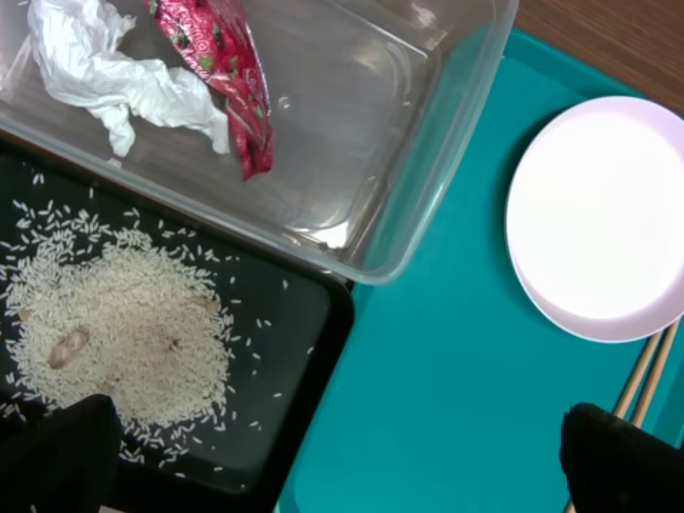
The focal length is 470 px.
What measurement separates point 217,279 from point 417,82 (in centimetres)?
20.2

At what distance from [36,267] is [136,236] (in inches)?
2.65

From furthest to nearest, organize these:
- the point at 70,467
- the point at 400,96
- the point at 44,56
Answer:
the point at 400,96 → the point at 44,56 → the point at 70,467

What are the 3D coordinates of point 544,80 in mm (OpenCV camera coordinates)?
(157, -136, 356)

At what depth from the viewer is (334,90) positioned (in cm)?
33.3

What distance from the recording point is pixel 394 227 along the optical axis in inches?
11.05

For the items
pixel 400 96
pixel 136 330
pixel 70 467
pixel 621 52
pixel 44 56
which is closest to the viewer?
pixel 70 467

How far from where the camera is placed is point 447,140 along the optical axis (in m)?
0.245

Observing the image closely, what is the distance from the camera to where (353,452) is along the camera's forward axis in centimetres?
34.8

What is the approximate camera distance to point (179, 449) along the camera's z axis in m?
0.328

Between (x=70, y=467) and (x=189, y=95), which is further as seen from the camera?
(x=189, y=95)

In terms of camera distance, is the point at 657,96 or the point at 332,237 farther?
the point at 657,96

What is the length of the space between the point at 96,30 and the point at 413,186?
8.16 inches

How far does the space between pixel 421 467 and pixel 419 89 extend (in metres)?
0.287

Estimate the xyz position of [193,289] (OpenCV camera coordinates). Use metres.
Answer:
(-0.103, 0.023, 0.323)

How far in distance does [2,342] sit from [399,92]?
0.323m

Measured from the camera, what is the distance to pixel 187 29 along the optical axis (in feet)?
0.929

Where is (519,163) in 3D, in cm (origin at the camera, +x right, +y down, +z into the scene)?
(13.7, -7.2, 35.6)

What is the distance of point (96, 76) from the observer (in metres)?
0.265

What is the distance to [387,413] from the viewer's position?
35.1 cm

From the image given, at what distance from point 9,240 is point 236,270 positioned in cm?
14.8

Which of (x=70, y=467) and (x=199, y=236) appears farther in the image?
(x=199, y=236)

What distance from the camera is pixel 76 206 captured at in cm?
30.9
